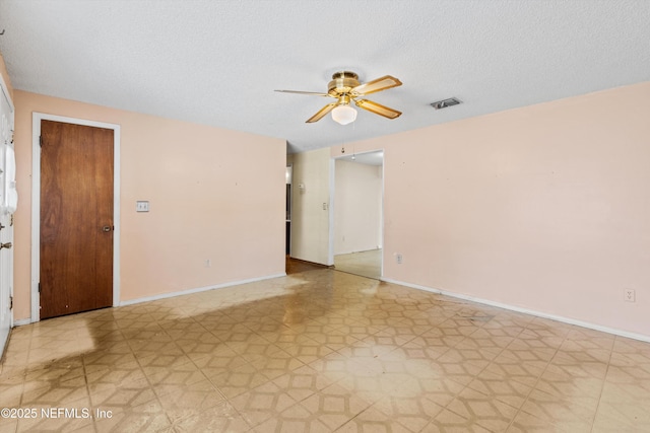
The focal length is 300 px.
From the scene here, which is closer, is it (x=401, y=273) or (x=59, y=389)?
(x=59, y=389)

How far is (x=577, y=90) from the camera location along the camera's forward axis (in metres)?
2.98

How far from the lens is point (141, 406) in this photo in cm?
179

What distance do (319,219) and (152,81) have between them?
12.6 ft

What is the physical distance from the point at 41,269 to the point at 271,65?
3238mm

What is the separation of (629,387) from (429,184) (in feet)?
9.57

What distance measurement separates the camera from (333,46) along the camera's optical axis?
2.19 m

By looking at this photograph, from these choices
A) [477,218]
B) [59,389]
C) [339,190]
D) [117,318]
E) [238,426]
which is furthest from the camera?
[339,190]

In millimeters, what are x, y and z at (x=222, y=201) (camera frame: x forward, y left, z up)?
(4527, 1559, 233)

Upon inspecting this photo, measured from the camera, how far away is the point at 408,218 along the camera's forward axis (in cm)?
461

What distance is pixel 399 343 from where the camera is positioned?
2666mm

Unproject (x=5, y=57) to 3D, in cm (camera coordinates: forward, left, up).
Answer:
(238, 256, 128)

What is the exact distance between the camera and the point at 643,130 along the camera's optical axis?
2.79 metres

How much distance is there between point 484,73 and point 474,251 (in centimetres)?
223

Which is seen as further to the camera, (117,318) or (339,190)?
(339,190)

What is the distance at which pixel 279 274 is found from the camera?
5195 mm

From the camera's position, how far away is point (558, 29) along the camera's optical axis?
1982 mm

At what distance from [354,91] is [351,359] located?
2241mm

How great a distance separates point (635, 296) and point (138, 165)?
5584mm

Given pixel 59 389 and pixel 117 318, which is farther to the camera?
pixel 117 318

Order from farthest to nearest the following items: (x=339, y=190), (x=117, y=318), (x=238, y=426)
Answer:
(x=339, y=190) > (x=117, y=318) > (x=238, y=426)

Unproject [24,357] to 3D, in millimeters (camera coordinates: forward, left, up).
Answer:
(2371, 2401, -1130)

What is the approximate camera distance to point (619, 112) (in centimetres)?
290
